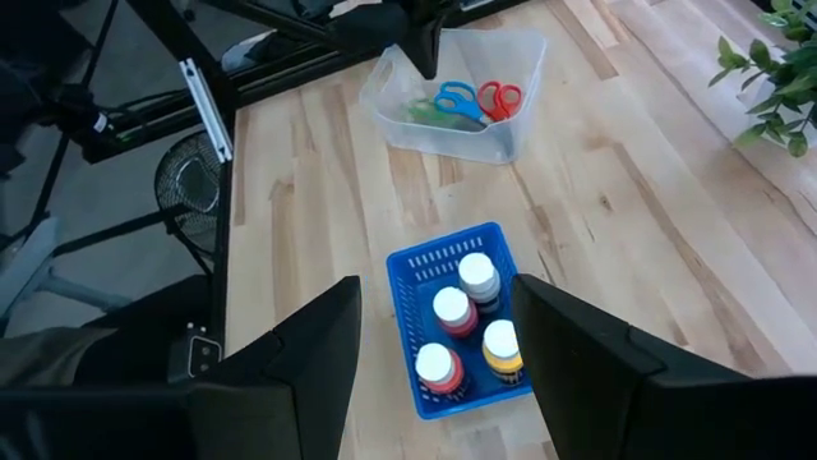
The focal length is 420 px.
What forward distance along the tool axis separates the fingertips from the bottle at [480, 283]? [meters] 0.192 meters
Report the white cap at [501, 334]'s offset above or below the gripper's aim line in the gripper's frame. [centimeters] down: 12.1 centimeters
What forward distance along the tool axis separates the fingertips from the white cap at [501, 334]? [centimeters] 15.7 centimeters
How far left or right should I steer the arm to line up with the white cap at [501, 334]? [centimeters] right: 5.7 centimeters
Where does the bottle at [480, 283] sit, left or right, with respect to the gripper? right
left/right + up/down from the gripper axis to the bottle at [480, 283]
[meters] right: 0.047 meters; down: 0.099 meters
